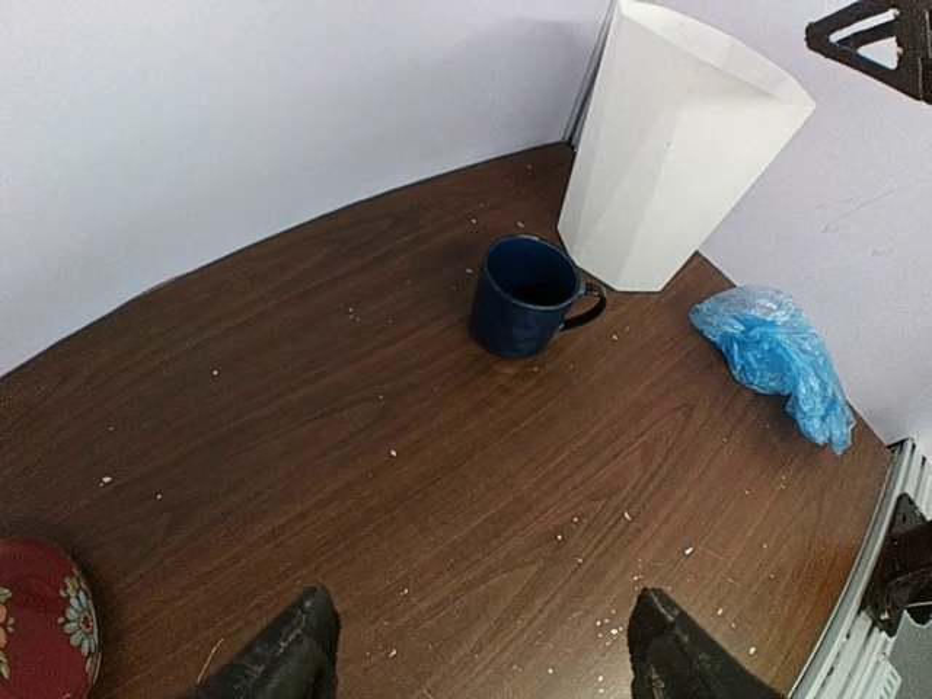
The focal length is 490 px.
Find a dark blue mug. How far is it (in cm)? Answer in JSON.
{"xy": [529, 287], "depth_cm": 47.6}
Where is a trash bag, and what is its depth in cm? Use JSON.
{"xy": [778, 356], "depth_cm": 46.5}
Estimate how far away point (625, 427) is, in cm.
45.1
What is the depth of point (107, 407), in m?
0.354
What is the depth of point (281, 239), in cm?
50.2
